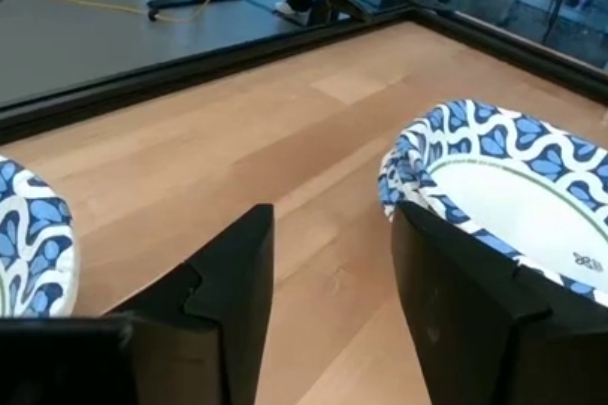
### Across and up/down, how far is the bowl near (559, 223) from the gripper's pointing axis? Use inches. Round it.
right: 7in, down: 4in

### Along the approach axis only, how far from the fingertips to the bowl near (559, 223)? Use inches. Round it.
7in

